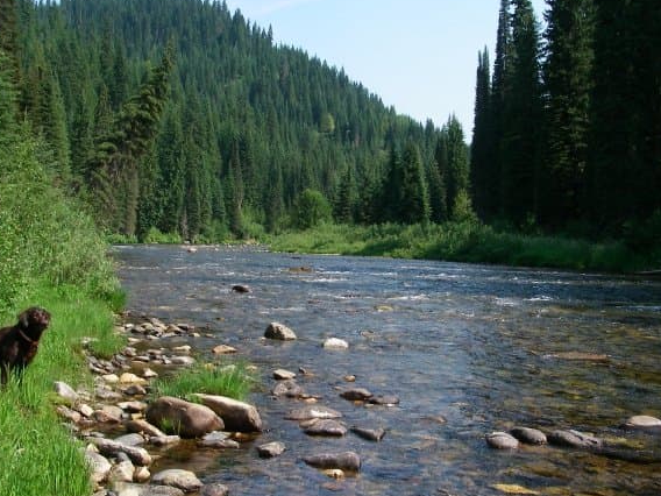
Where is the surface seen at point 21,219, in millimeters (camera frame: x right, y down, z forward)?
(-7253, -669, 15358)

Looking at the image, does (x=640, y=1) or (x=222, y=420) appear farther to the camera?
(x=640, y=1)

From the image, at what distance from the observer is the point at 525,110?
60152 millimetres

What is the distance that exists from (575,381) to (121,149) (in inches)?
1434

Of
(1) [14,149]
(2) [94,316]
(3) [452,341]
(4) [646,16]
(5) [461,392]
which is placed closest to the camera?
(5) [461,392]

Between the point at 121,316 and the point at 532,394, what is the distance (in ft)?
36.0

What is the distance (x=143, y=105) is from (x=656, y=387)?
3604 centimetres

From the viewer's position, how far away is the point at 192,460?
7.08 m

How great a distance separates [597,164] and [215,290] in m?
29.6

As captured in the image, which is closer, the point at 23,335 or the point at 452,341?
the point at 23,335

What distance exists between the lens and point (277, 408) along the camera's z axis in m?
9.31

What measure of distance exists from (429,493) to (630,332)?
11.7 meters

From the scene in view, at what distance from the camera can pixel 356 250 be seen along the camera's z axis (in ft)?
208

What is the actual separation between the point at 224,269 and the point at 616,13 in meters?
29.7

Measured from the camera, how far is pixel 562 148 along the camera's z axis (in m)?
52.8

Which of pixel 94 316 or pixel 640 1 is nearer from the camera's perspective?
pixel 94 316

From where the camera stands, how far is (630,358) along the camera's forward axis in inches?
518

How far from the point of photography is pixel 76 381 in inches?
366

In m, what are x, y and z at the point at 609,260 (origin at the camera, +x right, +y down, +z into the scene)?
(15.92, 0.70, 37.20)

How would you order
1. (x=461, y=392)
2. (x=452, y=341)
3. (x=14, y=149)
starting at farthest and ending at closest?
(x=14, y=149)
(x=452, y=341)
(x=461, y=392)

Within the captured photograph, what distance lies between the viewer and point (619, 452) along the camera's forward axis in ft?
24.9

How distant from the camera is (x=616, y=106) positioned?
1618 inches

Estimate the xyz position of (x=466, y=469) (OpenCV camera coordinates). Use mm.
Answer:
(1463, 2393, 7042)
